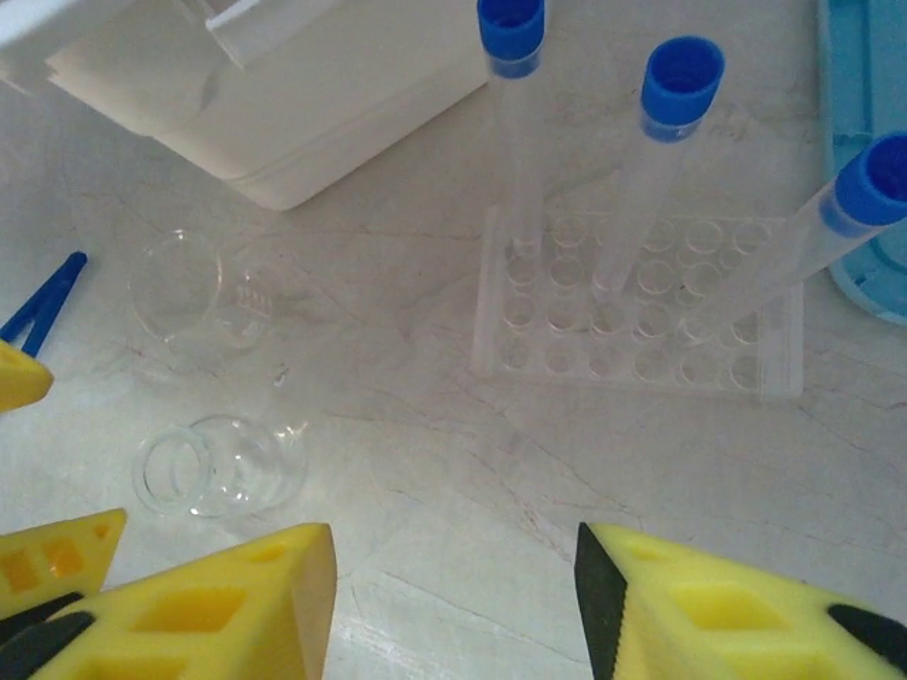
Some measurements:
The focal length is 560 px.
If a robot sorting these two by position mixed up its rule and ordered them left-to-right instead of right-to-left, which comes first, the blue cap located at (685, 70) or the blue lid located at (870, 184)?
The blue cap.
Which of the blue lid or the blue cap located at (685, 70) leaves more empty space between itself and the top of the image?
The blue lid.
Should a hand pushing the blue lid toward the gripper rest on its right side, camera's view?
Yes.
To move the blue cap located at (685, 70) toward the frame edge it is already nearest, should the wrist yaw right or left?
Left.
